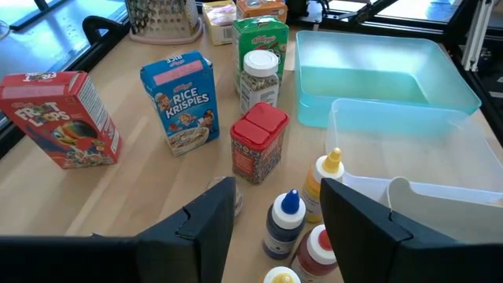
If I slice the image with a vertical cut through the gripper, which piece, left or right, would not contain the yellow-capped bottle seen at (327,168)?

Left.

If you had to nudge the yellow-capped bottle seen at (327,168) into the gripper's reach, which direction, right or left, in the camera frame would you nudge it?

Left.

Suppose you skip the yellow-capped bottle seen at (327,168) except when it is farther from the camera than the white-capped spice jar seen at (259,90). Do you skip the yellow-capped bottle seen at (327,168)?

Yes.

